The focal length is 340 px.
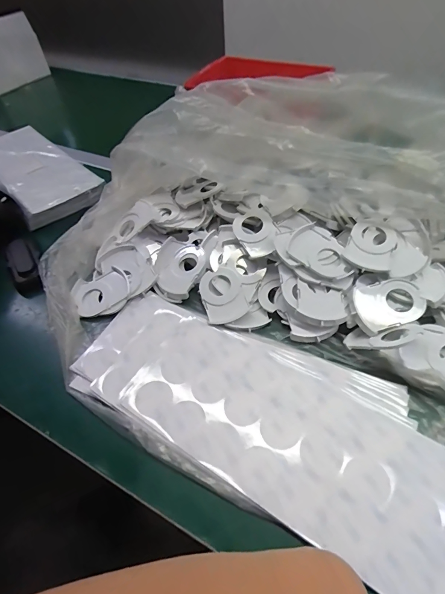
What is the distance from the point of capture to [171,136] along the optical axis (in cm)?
48.2

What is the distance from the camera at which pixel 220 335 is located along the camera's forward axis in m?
0.42

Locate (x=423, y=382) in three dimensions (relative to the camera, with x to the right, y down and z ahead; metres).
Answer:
(0.208, 0.088, 0.350)

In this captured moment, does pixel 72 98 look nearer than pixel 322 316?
No

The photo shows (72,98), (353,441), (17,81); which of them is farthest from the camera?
(17,81)

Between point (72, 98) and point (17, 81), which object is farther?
point (17, 81)

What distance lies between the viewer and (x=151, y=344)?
41.6 centimetres

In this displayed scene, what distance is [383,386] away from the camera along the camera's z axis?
1.196ft

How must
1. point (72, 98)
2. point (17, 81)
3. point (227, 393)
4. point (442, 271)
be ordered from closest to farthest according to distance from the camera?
1. point (227, 393)
2. point (442, 271)
3. point (72, 98)
4. point (17, 81)

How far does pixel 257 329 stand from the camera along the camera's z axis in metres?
0.42

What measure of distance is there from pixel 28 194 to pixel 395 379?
2.154 feet

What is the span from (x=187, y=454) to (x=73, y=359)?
184mm

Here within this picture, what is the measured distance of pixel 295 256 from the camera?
41.6 centimetres

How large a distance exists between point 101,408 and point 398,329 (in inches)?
13.36

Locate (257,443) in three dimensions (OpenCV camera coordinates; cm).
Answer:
(3.4, 14.3, 33.0)

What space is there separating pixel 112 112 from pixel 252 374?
3.996 ft

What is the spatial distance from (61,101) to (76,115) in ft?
0.30

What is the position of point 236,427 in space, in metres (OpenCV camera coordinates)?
(0.014, 0.131, 0.342)

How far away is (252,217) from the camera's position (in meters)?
0.48

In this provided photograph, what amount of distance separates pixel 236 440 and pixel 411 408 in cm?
18.3

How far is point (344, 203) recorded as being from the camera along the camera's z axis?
0.45m

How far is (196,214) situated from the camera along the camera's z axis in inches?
20.12
